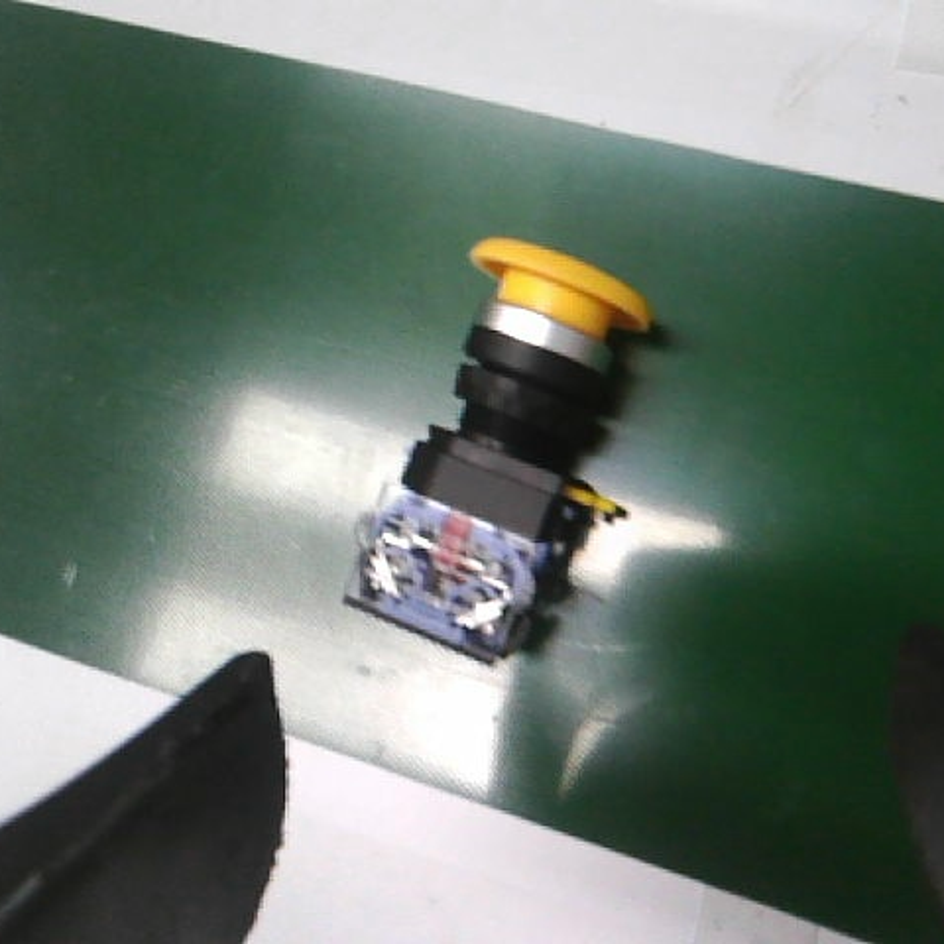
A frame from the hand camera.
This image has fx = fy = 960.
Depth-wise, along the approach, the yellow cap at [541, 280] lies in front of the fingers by 3in.
